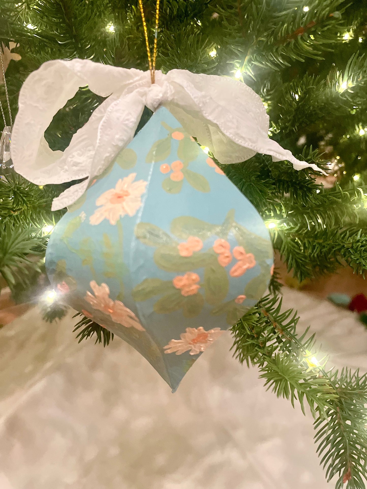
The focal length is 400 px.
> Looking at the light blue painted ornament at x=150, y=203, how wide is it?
10.6 cm
